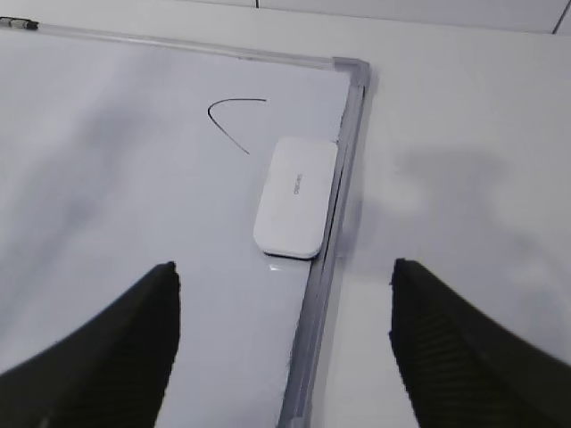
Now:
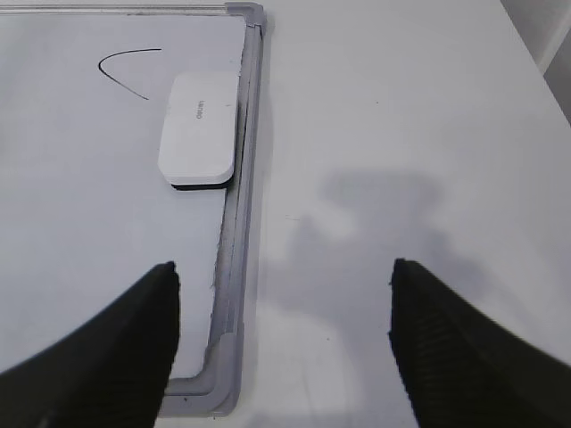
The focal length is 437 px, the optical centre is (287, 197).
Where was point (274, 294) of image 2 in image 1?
[344, 384]
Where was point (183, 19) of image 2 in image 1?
[290, 69]
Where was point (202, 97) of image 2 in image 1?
[300, 168]
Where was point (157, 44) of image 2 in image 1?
[263, 94]
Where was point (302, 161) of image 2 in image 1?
[388, 244]
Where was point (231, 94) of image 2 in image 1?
[329, 168]
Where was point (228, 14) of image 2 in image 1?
[334, 69]
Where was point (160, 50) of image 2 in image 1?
[265, 101]
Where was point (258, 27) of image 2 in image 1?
[361, 87]
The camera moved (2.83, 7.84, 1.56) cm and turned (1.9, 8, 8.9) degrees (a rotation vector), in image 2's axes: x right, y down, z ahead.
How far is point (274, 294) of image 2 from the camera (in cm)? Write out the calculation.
Same point in image 1: (344, 384)
Lens distortion: small
With the camera's turn undone = (344, 384) rotated by (-1.9, -8, -8.9) degrees = (313, 392)
Shift in y = 392 - 294 = 98 px
Pixels from centre = 392 - 197 = 195 px
Depth = (focal length * move down - pixels from centre * move ahead) / shift = (437 * 7.84 - 195 * 1.56) / 98 = (3426.08 - 304.2) / 98 = 3121.88 / 98 = 31.9 cm
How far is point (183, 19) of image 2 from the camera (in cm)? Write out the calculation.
Same point in image 1: (290, 69)
Lens distortion: small
With the camera's turn undone = (290, 69) rotated by (-1.9, -8, -8.9) degrees = (210, 89)
Shift in y = 89 - 19 = 70 px
Pixels from centre = 89 - 197 = -108 px
Depth = (focal length * move down - pixels from centre * move ahead) / shift = (437 * 7.84 - (-108) * 1.56) / 70 = (3426.08 - (-168.48)) / 70 = 3594.56 / 70 = 51.4 cm
